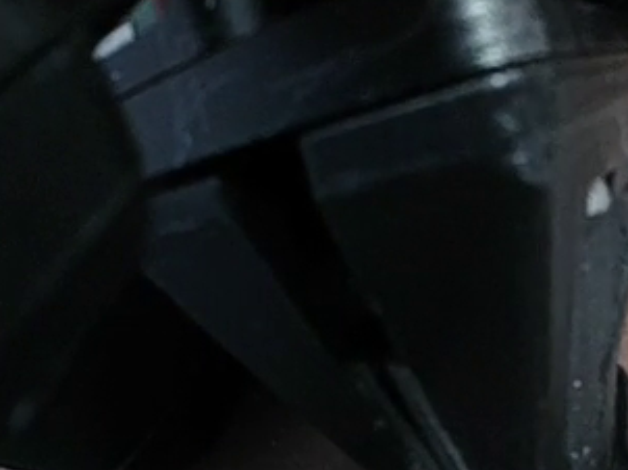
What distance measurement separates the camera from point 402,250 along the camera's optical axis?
5.8 cm

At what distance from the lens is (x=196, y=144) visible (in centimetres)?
6.5

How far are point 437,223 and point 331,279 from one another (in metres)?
0.02

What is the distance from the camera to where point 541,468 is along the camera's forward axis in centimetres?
6.8

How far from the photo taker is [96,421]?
7.08 inches

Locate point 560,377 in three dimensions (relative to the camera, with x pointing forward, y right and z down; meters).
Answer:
(0.061, 0.023, 0.013)

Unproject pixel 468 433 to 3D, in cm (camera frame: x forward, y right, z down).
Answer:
(6.9, 1.6, 2.0)

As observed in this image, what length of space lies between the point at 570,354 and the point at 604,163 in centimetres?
1.8

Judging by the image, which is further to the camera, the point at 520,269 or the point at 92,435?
the point at 92,435

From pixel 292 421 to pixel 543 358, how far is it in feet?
0.51

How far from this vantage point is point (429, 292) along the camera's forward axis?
0.195 ft

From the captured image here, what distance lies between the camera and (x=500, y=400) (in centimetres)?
6.4

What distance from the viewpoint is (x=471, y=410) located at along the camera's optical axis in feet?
0.22

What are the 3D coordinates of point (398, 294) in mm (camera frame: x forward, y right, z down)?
(61, 7, 5)

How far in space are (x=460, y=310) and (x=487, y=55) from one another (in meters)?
0.02

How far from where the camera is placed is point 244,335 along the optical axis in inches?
3.04

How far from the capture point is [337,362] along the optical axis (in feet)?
0.24

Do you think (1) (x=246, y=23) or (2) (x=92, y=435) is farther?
(2) (x=92, y=435)

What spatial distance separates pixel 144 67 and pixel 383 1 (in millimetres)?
28

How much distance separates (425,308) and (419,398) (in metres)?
0.02
